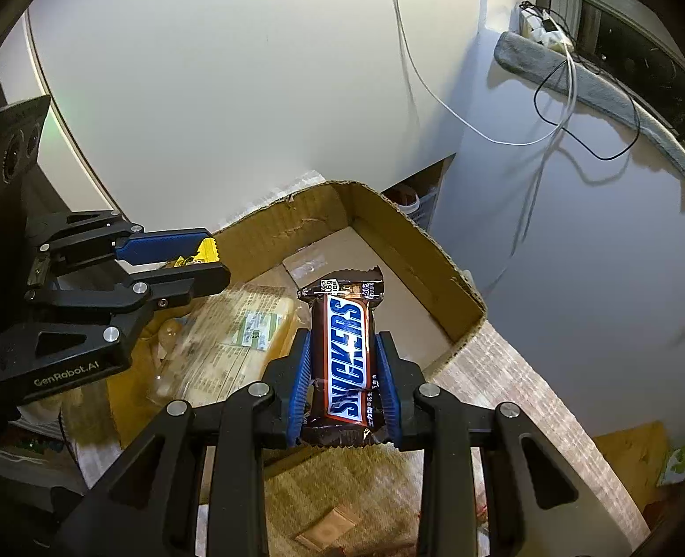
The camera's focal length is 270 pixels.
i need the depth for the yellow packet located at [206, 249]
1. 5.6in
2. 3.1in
1
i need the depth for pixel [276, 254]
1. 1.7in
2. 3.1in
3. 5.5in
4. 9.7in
4
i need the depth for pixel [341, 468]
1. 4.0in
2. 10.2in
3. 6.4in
3
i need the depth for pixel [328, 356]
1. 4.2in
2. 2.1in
1
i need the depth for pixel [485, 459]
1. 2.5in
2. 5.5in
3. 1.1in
1
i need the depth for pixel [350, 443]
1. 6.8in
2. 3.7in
2
